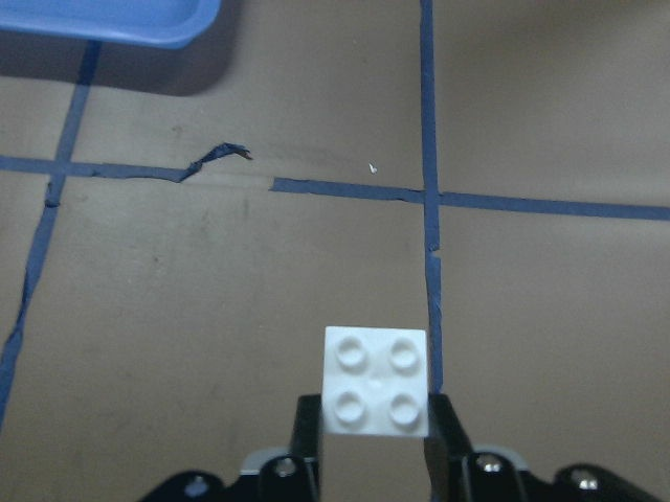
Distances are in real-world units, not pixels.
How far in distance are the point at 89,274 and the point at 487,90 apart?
0.972 feet

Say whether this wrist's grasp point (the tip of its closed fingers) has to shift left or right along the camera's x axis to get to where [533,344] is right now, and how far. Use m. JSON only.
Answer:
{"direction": "right", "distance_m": 0.107}

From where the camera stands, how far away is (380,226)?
0.313 m

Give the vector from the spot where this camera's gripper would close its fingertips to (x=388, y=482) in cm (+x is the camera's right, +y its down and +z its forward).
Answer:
(1.6, 6.5, 9.8)

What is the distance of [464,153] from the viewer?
0.337 metres

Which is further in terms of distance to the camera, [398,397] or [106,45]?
[106,45]

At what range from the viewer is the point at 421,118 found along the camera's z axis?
34.3cm

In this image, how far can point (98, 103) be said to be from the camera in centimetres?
32.8

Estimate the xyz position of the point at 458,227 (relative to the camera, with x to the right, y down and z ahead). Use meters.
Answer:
(0.079, -0.015, 0.317)

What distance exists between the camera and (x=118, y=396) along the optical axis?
26.7 centimetres

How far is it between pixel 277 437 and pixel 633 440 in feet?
0.669

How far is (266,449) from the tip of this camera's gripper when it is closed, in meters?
0.123

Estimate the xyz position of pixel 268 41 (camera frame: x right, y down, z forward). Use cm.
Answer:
(-5.0, -15.4, 35.7)

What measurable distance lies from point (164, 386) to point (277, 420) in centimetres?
6.6

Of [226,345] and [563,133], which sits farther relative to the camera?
[563,133]

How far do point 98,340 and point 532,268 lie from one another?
0.265 m

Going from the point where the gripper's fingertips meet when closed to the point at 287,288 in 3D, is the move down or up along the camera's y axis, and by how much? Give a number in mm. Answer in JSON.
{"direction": "up", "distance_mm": 35}

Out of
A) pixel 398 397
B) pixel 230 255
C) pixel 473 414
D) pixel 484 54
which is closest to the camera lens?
pixel 398 397

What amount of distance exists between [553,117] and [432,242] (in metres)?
0.137

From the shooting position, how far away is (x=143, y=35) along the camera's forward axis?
1.015ft

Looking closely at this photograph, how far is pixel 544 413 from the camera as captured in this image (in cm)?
28.1

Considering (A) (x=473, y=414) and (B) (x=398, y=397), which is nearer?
(B) (x=398, y=397)

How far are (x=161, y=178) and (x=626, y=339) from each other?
0.308m

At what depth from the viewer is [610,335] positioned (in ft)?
0.983

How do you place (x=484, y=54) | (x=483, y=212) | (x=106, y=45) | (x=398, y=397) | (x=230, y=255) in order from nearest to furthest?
1. (x=398, y=397)
2. (x=230, y=255)
3. (x=483, y=212)
4. (x=106, y=45)
5. (x=484, y=54)

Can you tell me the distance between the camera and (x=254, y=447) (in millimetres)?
263

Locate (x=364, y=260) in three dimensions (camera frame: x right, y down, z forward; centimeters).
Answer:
(1.7, 0.6, 30.4)
